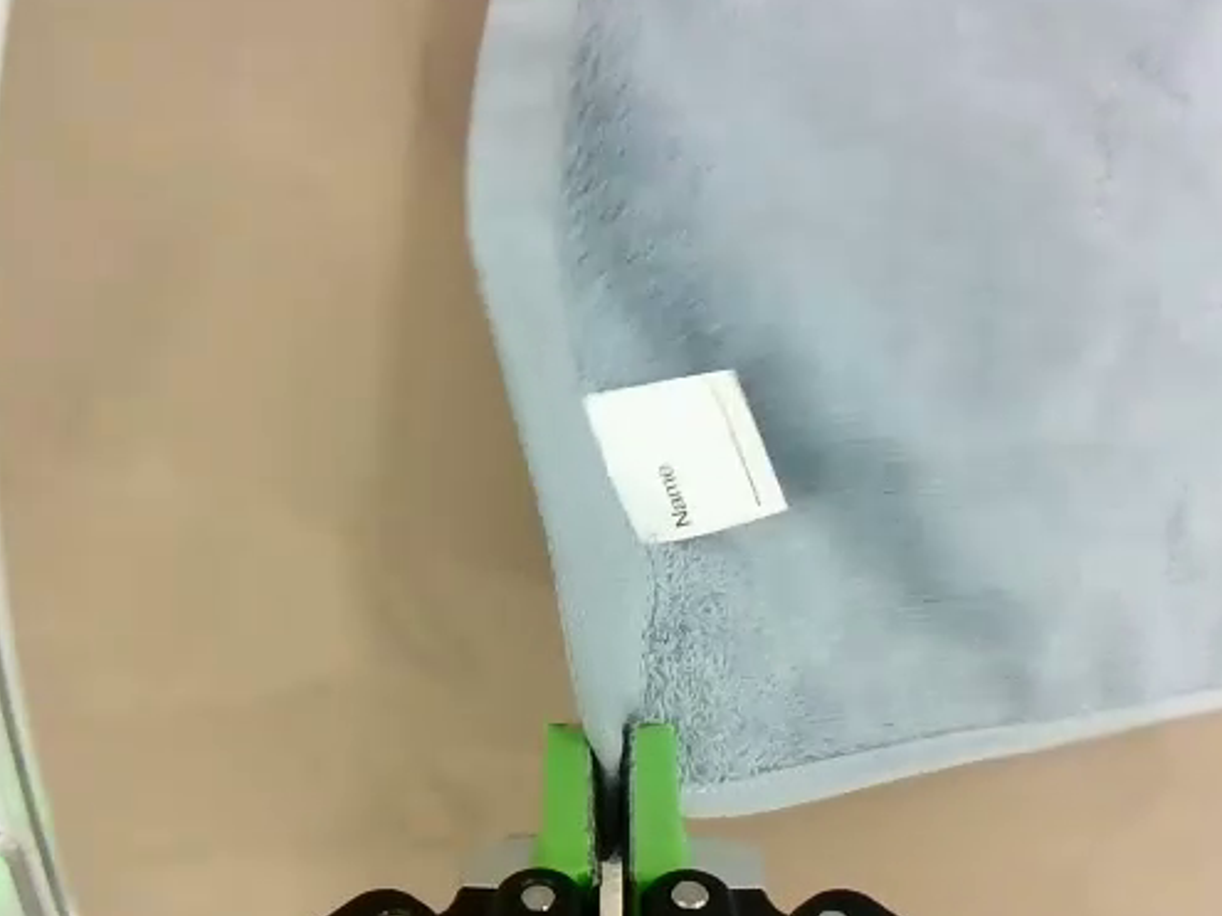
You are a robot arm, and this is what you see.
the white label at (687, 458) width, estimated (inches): 1.3
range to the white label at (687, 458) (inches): 7.1
